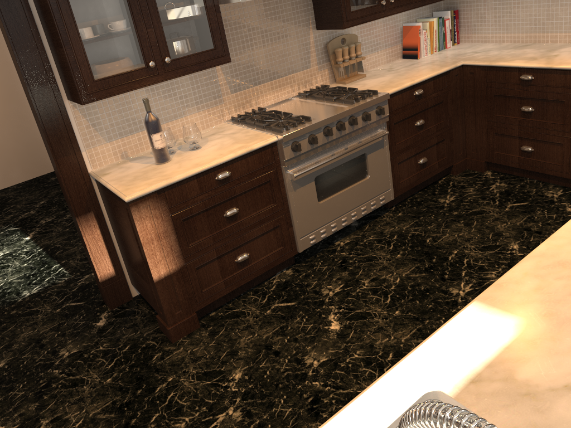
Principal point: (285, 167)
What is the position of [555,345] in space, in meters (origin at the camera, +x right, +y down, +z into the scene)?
(0.61, 0.40, 1.11)

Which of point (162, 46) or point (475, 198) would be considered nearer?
point (162, 46)

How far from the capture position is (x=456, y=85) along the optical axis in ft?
12.6

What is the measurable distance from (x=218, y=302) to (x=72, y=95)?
144 centimetres

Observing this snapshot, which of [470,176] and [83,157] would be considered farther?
[470,176]

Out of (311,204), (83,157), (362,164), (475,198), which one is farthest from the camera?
(475,198)

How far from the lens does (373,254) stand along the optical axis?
3.20 m

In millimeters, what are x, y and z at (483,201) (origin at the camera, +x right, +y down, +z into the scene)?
(1441, 247, 3580)

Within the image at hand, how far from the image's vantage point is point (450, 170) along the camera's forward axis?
4.07 m

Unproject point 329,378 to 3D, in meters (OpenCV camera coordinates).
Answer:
(0.21, 0.99, 2.31)

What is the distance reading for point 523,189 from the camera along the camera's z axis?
12.0 feet

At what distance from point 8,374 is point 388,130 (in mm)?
2769

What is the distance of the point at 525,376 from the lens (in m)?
1.05

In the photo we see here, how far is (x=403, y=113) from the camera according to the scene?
3531 millimetres

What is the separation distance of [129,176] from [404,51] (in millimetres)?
2640

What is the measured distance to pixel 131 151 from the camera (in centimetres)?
302

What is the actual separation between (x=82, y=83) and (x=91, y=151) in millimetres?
520

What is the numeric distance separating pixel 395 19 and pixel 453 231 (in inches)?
74.4

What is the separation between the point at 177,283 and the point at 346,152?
1.32 meters

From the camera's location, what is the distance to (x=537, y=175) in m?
3.72

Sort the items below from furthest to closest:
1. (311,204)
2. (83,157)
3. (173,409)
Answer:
(311,204) > (83,157) > (173,409)

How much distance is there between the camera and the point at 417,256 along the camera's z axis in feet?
10.2

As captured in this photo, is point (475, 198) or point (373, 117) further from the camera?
point (475, 198)
